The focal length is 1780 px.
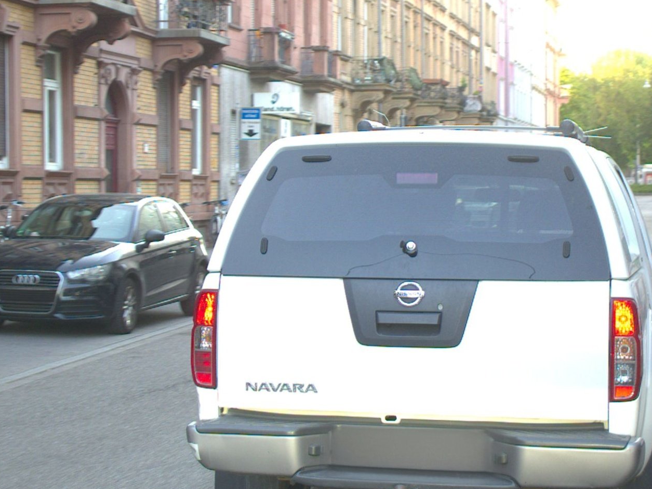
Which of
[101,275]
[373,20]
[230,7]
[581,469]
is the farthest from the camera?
[373,20]

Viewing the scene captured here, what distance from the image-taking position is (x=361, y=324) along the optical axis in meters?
6.57

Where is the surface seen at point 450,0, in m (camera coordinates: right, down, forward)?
(5.25, -10.23, 75.11)

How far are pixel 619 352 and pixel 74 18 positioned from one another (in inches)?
917

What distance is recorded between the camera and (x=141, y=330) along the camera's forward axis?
18.4m

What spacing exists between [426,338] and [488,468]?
1.72 ft

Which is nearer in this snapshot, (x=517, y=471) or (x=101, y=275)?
(x=517, y=471)

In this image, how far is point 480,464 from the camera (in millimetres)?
6521

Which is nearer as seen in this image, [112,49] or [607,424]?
[607,424]

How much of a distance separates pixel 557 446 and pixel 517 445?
144 millimetres

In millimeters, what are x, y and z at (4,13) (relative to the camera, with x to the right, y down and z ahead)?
(-4856, -3456, 26729)

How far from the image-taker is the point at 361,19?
182 feet

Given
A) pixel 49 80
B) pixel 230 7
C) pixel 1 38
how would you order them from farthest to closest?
pixel 230 7 → pixel 49 80 → pixel 1 38

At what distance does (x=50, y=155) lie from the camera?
2878 cm

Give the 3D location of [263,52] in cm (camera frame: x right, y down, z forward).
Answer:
(-149, -459, 4266)

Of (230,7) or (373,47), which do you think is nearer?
(230,7)

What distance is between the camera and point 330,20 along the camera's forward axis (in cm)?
5037

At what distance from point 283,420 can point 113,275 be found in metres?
11.5

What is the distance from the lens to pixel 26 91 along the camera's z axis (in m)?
28.0

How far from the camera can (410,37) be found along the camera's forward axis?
214ft

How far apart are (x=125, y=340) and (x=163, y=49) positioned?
1806 cm

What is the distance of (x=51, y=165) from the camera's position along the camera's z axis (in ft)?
93.9

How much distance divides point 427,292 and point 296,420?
0.68 m
